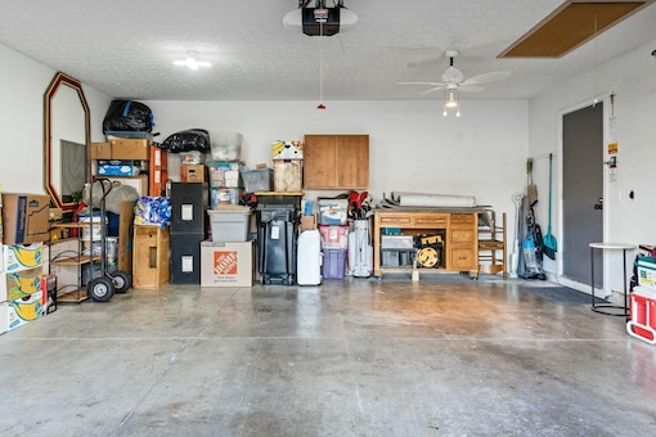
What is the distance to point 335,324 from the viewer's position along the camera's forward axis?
411 cm

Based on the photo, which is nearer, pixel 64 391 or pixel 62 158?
pixel 64 391

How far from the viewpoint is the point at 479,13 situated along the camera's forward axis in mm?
3636

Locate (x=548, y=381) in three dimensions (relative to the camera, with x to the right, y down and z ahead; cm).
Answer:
(150, 110, 286)

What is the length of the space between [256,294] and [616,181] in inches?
179

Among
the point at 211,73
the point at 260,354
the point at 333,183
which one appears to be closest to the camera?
the point at 260,354

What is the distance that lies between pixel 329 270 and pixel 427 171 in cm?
237

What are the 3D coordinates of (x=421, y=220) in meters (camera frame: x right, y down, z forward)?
(1.42, 0.02, 6.32)

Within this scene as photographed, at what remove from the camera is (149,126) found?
6.55 metres

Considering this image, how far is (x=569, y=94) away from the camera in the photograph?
5.73 m

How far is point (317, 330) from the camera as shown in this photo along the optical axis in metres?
3.89

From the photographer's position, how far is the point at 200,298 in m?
5.12

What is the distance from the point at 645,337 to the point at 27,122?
671cm

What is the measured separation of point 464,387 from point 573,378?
2.66 feet

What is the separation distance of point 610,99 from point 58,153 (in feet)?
22.7

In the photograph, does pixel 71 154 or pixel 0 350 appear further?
pixel 71 154

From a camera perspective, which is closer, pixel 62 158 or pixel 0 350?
pixel 0 350

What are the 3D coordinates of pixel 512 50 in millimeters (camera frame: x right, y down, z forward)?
(2066, -1885, 4586)

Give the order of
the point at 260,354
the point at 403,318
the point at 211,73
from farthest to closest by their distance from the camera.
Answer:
the point at 211,73 → the point at 403,318 → the point at 260,354

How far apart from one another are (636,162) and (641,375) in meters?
2.61

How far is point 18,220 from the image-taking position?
397 cm

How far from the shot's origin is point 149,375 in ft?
9.49

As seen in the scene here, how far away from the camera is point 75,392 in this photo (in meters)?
2.64
